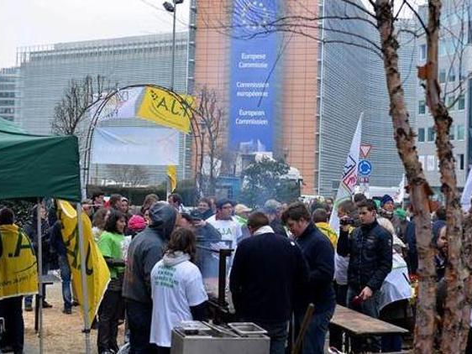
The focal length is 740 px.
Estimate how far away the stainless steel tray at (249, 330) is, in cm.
541.8
